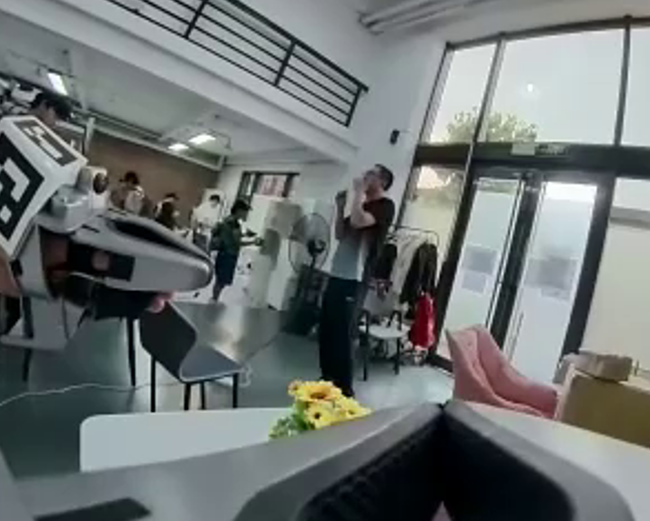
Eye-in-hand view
For this image, is the camera closer to point column 200, row 67 or not, when compared with point column 316, row 9? (Y/N) Answer: Y
For this image, is the camera closer to point column 267, row 433 or not, when compared with point column 584, row 280? (Y/N) Answer: Y
For this image, is the camera closer to point column 302, row 69 or not, when compared with point column 611, row 222? (Y/N) Answer: N
